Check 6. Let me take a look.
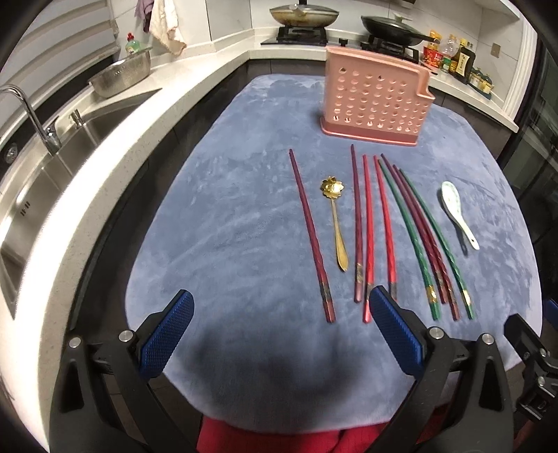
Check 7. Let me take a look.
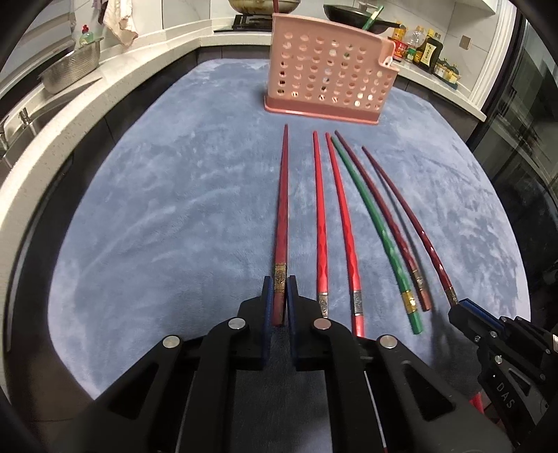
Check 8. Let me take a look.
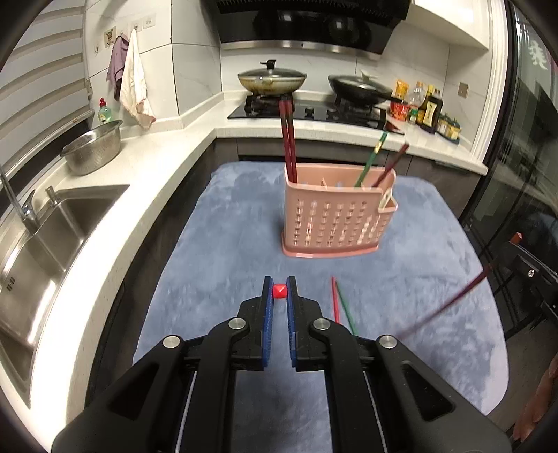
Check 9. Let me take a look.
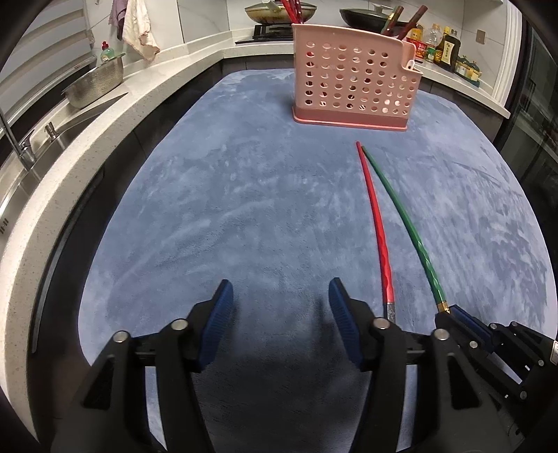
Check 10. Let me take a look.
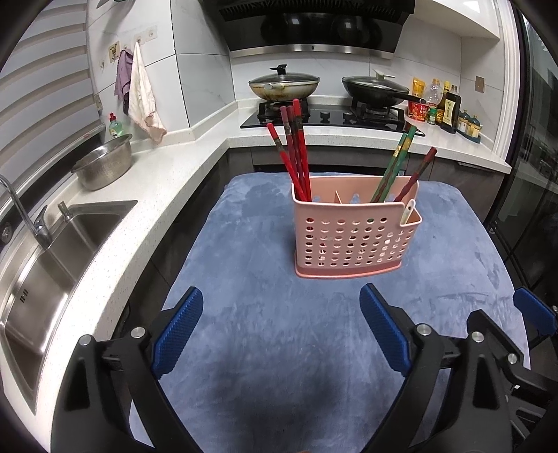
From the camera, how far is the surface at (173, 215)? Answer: 43.5 cm
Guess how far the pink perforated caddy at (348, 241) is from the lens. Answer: 27.4 cm
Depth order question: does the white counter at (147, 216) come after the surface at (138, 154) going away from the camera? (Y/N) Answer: N
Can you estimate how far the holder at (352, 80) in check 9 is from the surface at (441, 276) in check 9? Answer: 25.2 cm
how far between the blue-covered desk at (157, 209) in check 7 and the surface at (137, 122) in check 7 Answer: 20.3 cm
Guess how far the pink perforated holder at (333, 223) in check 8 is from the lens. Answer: 32.2 cm
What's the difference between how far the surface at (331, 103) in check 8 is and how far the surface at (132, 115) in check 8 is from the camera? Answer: 46.3 cm
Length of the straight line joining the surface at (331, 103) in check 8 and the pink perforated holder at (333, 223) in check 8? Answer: 105.9 cm
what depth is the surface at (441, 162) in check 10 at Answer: 65.0 cm
